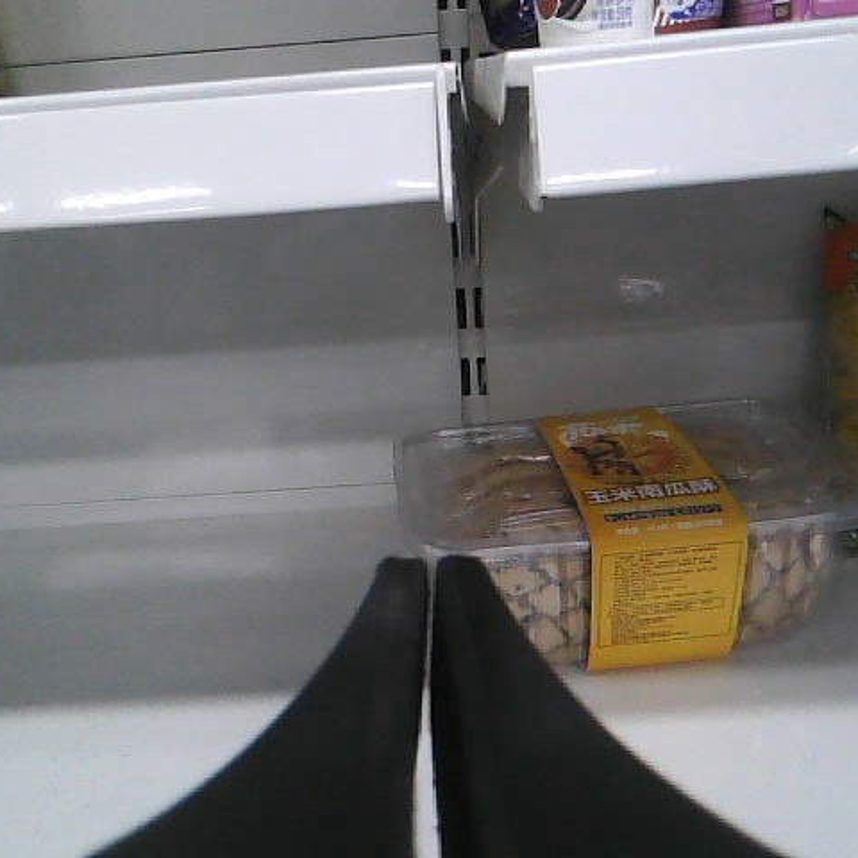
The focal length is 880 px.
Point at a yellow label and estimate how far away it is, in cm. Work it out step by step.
Location: (665, 522)
Endpoints: (591, 545), (744, 515)
Size in the image = sqrt((744 - 591)^2 + (545 - 515)^2) = 156 px
Actual size ≈ 8.0 cm
Distance from the camera = focal length * actual size / size in the image = 880 * 8.0 / 156 = 45.1 cm
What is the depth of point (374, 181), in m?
0.25
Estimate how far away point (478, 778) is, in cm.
6.8
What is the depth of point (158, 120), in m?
0.24
